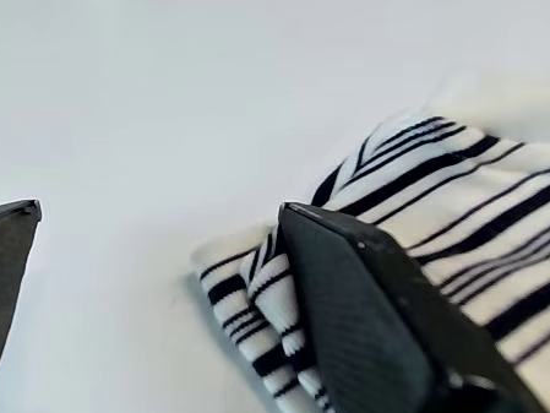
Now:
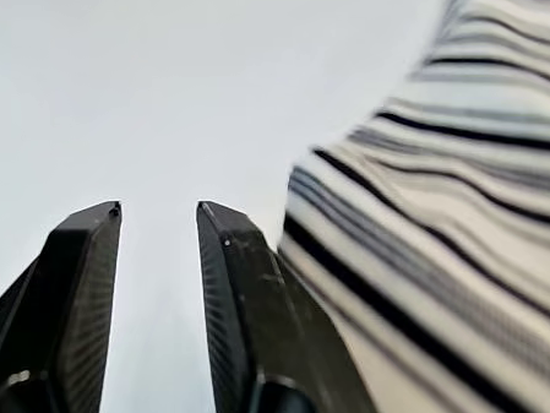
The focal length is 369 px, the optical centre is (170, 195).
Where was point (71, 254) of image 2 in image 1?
on the gripper
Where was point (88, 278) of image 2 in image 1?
on the gripper
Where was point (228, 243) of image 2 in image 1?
on the gripper
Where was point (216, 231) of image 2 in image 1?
on the gripper
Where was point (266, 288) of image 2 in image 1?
on the gripper
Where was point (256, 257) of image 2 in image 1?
on the gripper
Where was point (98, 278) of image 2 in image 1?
on the gripper
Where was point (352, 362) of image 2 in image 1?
on the gripper
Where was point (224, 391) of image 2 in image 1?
on the gripper
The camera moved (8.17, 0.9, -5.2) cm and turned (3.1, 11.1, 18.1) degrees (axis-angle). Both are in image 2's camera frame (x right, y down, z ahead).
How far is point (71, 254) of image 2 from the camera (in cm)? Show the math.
Same point in image 1: it moves with the camera, so can't triangulate
Estimated depth ≈ 6.8 cm
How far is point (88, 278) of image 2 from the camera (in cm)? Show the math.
Same point in image 1: it moves with the camera, so can't triangulate
Estimated depth ≈ 6.7 cm
